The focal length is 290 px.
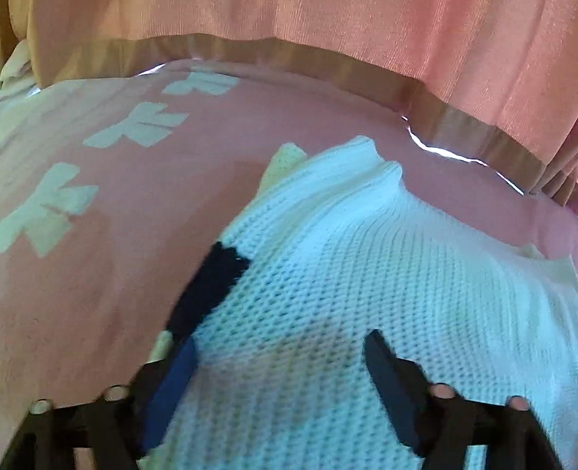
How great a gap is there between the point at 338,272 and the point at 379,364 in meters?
0.061

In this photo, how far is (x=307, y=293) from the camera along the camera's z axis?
0.135 metres

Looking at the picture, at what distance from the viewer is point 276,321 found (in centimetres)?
12.3

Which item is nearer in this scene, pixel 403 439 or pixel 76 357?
pixel 403 439

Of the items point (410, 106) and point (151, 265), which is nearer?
point (151, 265)

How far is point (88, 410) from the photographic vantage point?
0.169 ft

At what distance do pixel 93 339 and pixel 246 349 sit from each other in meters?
0.094

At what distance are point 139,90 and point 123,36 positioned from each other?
0.350 feet

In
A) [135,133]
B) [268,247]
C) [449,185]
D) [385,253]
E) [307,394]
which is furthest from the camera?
[449,185]

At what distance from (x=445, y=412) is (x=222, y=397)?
81 mm

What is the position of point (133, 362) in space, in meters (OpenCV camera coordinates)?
(-0.082, 0.067, 0.125)

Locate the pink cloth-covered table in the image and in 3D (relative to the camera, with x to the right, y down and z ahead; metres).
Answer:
(58, 290), at (-0.148, 0.033, 0.139)

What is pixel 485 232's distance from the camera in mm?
274

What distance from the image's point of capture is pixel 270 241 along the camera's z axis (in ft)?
0.463

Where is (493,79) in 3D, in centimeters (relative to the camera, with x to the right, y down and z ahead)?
(29.2, -22.7, 28.9)

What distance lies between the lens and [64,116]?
0.905 feet

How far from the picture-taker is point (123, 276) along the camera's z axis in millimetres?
159

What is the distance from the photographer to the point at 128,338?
0.440 ft
